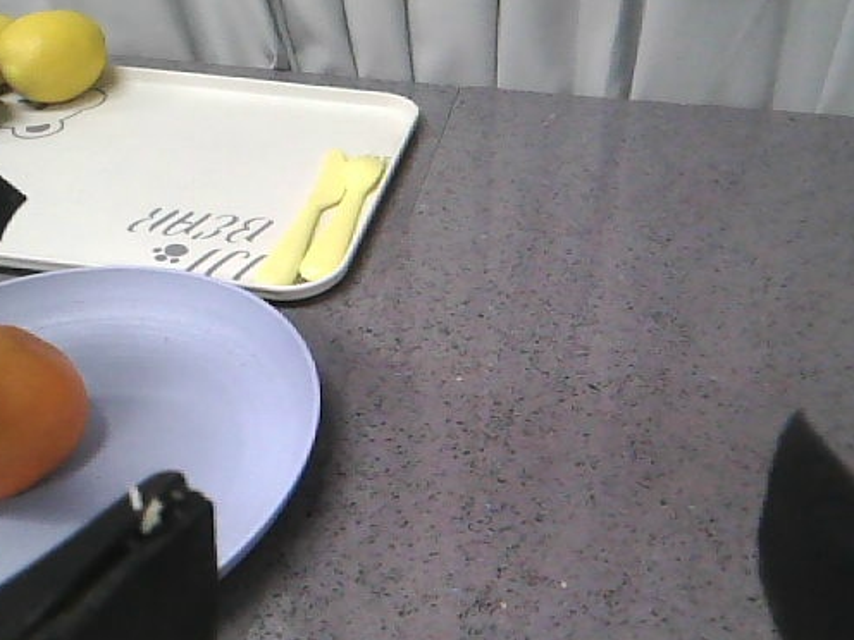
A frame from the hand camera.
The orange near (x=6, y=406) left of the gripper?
yep
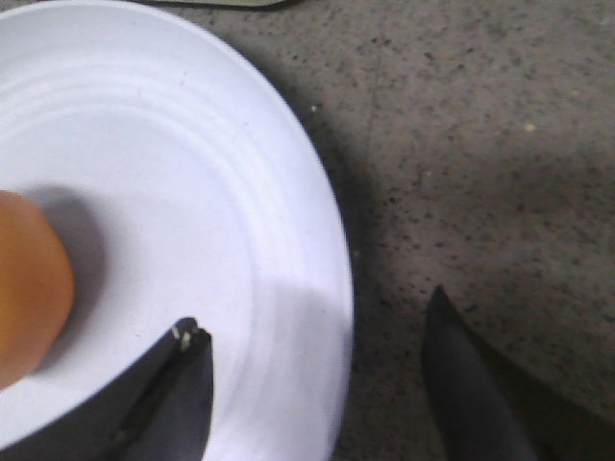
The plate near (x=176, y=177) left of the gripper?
yep
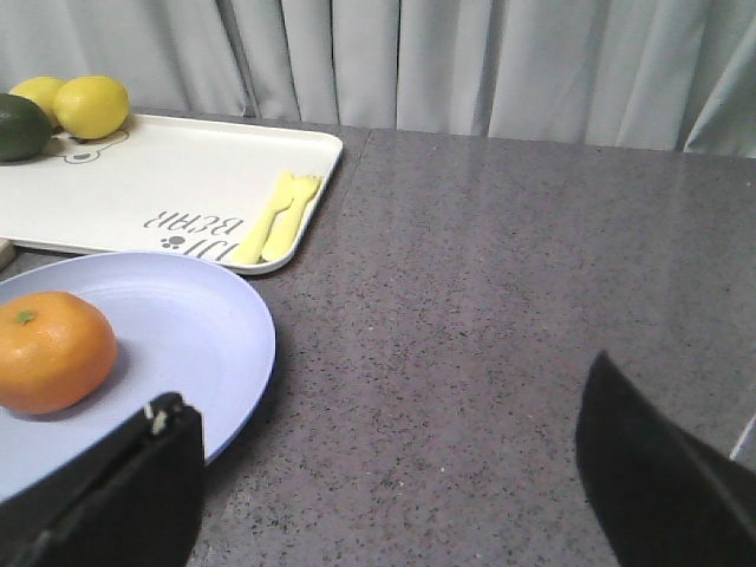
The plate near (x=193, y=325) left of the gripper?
yep
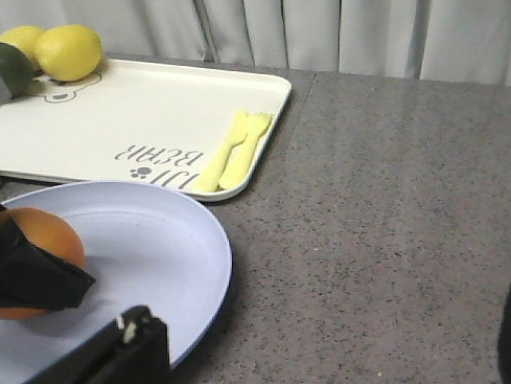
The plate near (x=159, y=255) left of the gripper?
yep
